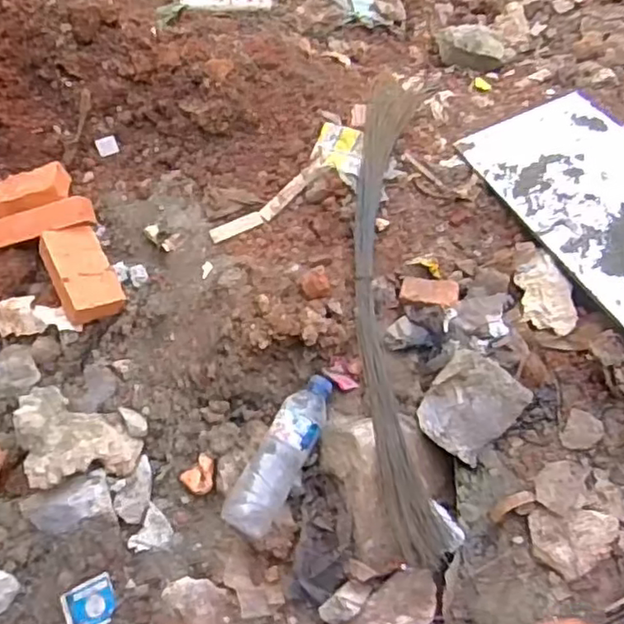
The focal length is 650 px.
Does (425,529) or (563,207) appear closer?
(425,529)

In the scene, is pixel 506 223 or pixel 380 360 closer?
pixel 380 360

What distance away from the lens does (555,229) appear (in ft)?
3.267

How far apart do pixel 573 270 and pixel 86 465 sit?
2.404 feet

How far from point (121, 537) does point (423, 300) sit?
0.543 meters

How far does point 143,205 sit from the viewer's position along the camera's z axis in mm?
1092

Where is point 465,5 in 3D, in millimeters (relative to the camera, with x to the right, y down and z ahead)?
(410, -817, 1740)

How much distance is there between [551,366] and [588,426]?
10.5 cm

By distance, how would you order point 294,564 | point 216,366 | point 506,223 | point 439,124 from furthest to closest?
point 439,124 → point 506,223 → point 216,366 → point 294,564

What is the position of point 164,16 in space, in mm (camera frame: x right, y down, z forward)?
(-287, -577, 1273)

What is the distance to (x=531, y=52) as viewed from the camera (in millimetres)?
1512

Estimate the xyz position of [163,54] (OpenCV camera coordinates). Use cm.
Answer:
(-25.6, -44.6, 112.8)

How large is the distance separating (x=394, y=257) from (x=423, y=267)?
4.9 centimetres

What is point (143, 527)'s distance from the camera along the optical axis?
88.0cm

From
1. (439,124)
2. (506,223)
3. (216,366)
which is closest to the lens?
(216,366)

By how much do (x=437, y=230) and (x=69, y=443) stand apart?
0.641 m

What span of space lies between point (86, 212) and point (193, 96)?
0.265 metres

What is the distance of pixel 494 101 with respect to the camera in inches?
52.43

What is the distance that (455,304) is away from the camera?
0.988 metres

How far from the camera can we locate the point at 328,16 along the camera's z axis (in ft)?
4.958

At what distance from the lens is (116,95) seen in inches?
44.55

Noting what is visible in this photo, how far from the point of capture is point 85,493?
854 millimetres

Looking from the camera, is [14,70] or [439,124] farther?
[439,124]
